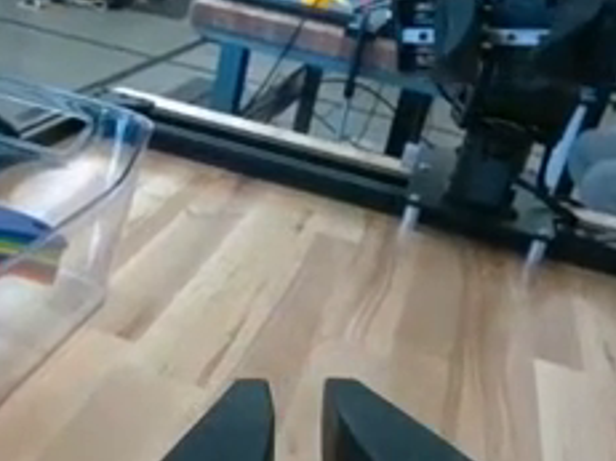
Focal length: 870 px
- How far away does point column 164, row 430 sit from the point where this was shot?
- 15.8 in.
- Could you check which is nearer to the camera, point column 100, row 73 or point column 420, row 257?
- Point column 420, row 257.
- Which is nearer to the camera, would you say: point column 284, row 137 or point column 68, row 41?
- Point column 284, row 137.
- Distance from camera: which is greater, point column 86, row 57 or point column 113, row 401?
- Point column 86, row 57.
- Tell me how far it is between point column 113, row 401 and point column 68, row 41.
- 177.4 in.
